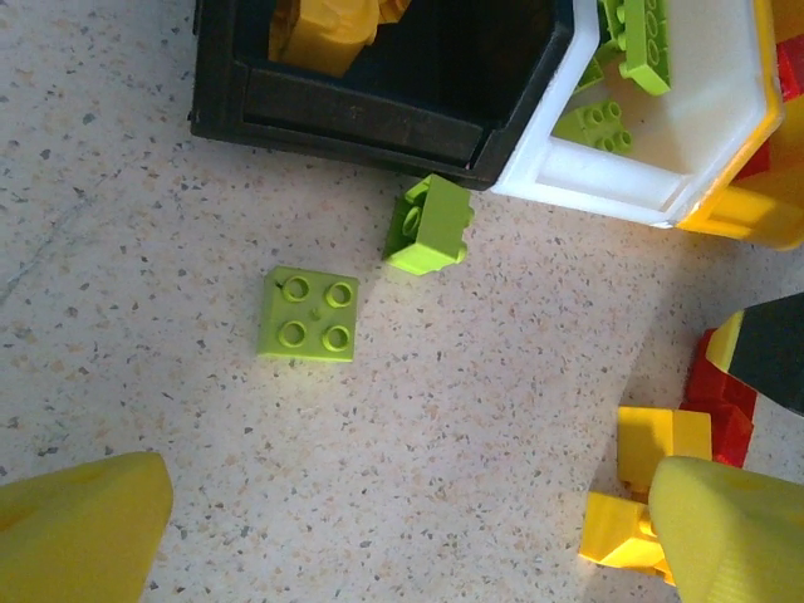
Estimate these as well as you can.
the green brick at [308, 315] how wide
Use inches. 1.3 in
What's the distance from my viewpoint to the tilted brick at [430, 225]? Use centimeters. 18.9 cm
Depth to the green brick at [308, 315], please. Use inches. 6.9 in
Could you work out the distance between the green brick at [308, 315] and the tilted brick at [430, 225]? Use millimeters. 58 mm
